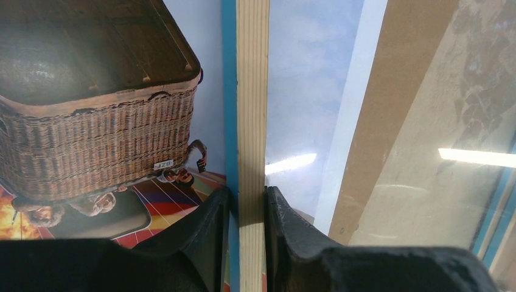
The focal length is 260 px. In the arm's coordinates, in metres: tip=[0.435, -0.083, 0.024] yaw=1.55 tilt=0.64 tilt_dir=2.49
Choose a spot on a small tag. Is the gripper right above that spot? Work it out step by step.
Small tag: pixel (163, 164)
Where the gripper would land: (248, 192)
Offset right in the picture ~ -0.041 m
Offset up in the picture ~ 0.021 m
Picture right, in the arm's axes = (cos(yaw), sin(yaw)) = (cos(1.55), sin(1.55)) = (0.021, 1.000)
Picture up, in the arm's axes = (-sin(yaw), cos(yaw)) = (-1.000, 0.021)
Move = offset right * picture right + offset up * picture up = -0.041 * (0.021, 1.000) + 0.021 * (-1.000, 0.021) = (-0.022, -0.041) m
New position = tip + move = (0.435, -0.083) + (-0.022, -0.041) = (0.413, -0.124) m
Length of the move = sqrt((-0.022)**2 + (-0.041)**2) = 0.047 m
Lined up (within 0.02 m)? 0.047 >= 0.02, so no
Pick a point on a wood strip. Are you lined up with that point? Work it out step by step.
Wood strip: pixel (251, 25)
Where the gripper would land: (248, 192)
Offset right in the picture ~ -0.002 m
Offset up in the picture ~ 0.085 m
Picture right, in the arm's axes = (cos(yaw), sin(yaw)) = (cos(1.55), sin(1.55)) = (0.021, 1.000)
Picture up, in the arm's axes = (-sin(yaw), cos(yaw)) = (-1.000, 0.021)
Move = offset right * picture right + offset up * picture up = -0.002 * (0.021, 1.000) + 0.085 * (-1.000, 0.021) = (-0.085, 0.000) m
New position = tip + move = (0.435, -0.083) + (-0.085, 0.000) = (0.350, -0.083) m
Length of the move = sqrt((-0.085)**2 + 0.000**2) = 0.085 m
Lined up (within 0.02 m)? 0.085 >= 0.02, so no
